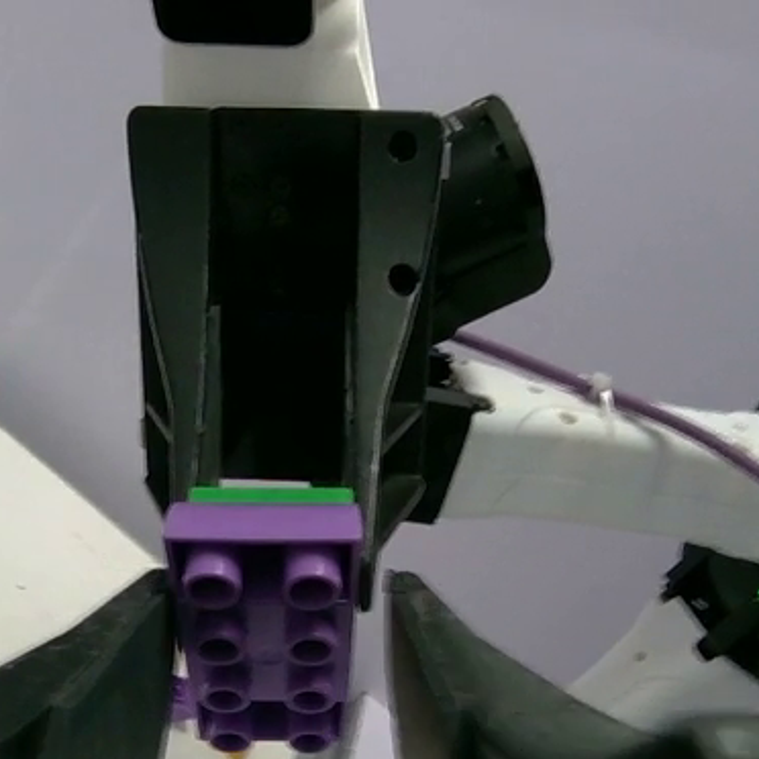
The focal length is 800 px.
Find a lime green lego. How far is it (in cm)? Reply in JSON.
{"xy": [205, 494], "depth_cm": 13.5}
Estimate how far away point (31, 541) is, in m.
0.654
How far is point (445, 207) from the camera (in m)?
0.279
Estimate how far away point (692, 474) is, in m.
0.362
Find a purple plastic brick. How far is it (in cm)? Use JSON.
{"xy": [264, 572], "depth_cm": 13.2}
